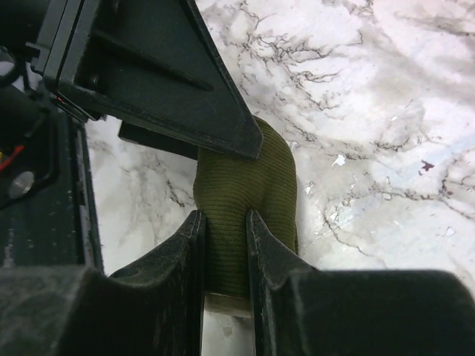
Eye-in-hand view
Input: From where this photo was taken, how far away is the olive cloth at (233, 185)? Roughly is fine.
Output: 14 cm.
